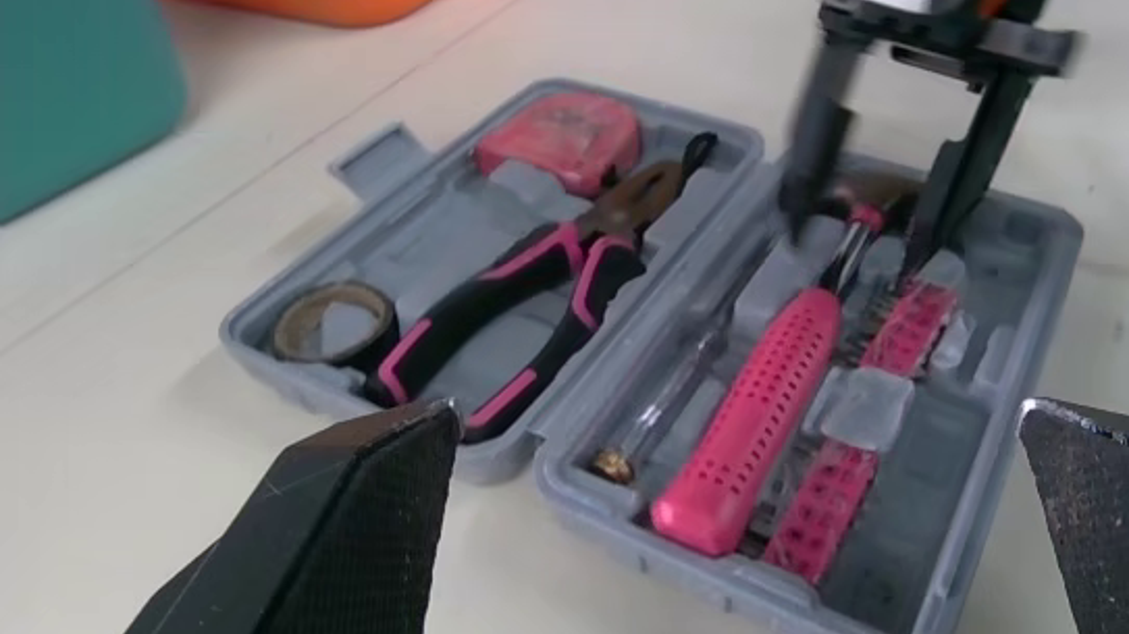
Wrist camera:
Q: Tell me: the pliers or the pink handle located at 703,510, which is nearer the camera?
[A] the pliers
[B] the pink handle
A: [B] the pink handle
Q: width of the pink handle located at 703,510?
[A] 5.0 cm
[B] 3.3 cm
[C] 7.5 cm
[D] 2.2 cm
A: [D] 2.2 cm
